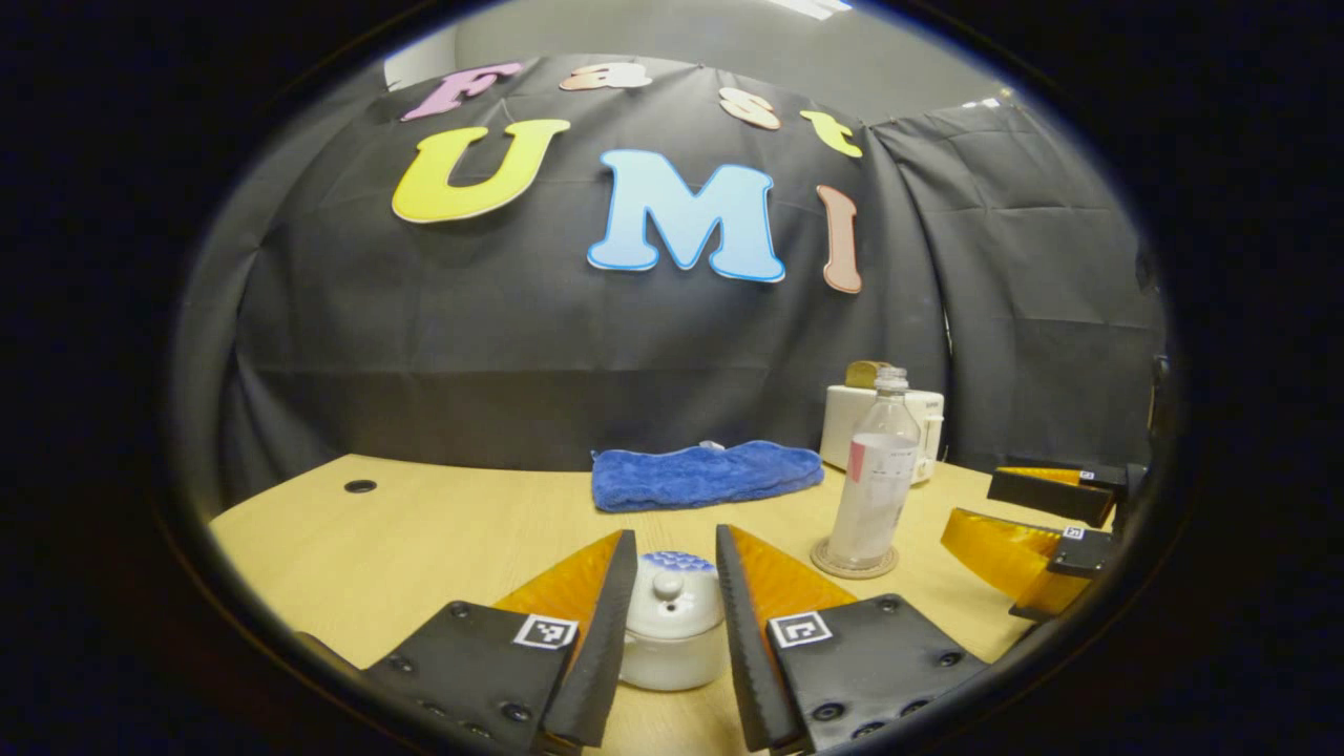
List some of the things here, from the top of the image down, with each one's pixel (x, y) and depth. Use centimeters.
1. blue letter M: [733, 198]; 59.9 cm
2. white toaster: [845, 405]; 56.8 cm
3. clear plastic bottle: [885, 443]; 22.6 cm
4. blue towel: [700, 476]; 49.2 cm

